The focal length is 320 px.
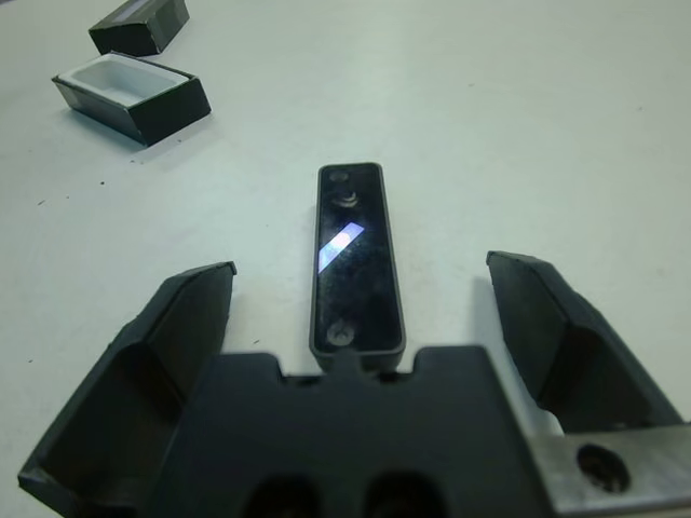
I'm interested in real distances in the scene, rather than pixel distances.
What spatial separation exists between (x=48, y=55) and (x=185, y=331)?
42.3 cm

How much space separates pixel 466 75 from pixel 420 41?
69 mm

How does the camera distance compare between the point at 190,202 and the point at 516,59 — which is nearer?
the point at 190,202

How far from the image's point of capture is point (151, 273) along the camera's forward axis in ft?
0.436

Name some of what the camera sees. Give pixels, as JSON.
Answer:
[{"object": "box", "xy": [135, 96]}]

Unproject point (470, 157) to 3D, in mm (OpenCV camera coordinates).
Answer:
(60, -63, 169)

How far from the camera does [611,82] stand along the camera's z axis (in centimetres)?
20.8

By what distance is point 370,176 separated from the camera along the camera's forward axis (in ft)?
0.429

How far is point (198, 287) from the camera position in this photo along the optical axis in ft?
0.306

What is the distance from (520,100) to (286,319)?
0.198 meters

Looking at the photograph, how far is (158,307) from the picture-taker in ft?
0.265

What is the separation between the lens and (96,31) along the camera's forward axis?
264mm

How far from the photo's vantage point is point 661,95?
197 millimetres

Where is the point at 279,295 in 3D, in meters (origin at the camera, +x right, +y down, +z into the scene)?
(-0.030, 0.007, 0.124)

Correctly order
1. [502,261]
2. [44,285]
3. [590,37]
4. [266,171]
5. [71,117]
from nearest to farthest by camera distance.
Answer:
[502,261] → [44,285] → [266,171] → [71,117] → [590,37]

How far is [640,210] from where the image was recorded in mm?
140

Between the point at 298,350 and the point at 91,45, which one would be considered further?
the point at 91,45

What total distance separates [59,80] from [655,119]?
37.5 cm
